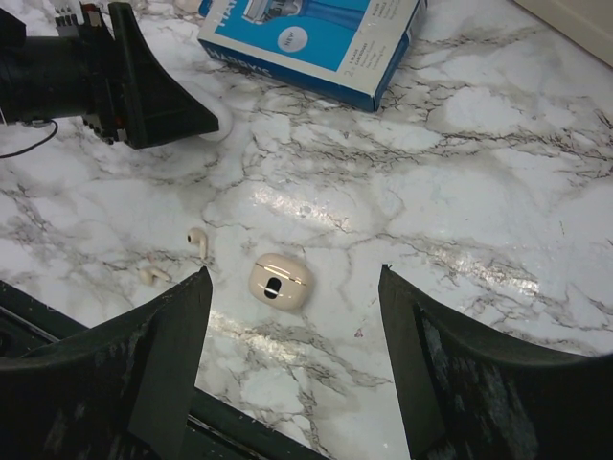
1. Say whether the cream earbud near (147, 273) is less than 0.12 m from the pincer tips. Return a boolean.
False
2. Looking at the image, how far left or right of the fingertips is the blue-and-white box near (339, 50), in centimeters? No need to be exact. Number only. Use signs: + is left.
-4
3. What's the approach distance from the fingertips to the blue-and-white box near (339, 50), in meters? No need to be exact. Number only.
0.26
